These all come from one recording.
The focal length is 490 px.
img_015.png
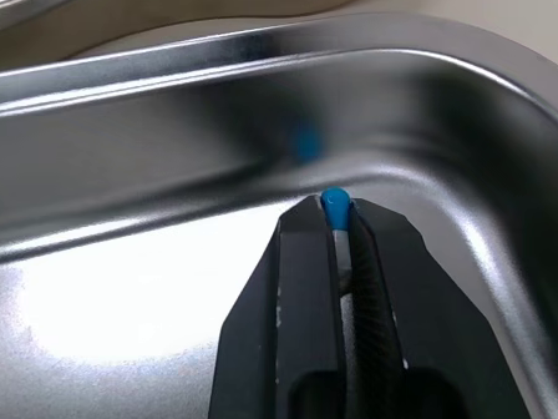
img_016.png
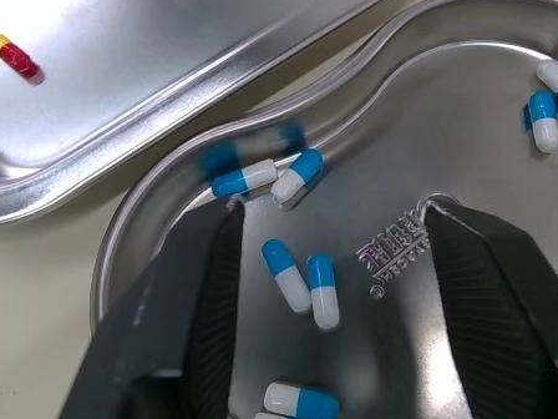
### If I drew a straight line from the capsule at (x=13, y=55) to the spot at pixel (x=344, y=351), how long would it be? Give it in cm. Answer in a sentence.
They're about 15.8cm apart.

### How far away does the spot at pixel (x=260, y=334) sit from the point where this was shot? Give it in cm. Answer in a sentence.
That's 14.5cm.

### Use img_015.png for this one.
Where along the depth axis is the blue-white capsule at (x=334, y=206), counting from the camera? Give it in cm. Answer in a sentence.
The camera is 10.3cm from the blue-white capsule at (x=334, y=206).

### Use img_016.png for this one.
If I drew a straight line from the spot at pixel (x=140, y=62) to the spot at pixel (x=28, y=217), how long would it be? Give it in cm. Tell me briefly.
About 7.3cm.

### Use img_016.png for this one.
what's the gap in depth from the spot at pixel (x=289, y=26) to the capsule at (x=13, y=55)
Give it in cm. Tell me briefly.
About 3.0cm further away.

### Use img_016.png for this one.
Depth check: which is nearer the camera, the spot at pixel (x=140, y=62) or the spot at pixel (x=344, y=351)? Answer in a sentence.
The spot at pixel (x=344, y=351) is nearer the lens.

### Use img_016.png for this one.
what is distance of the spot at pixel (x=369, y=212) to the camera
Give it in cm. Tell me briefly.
Approximately 15.3cm.

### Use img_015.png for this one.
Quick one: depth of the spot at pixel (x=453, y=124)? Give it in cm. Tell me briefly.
Looks like 10.3cm.

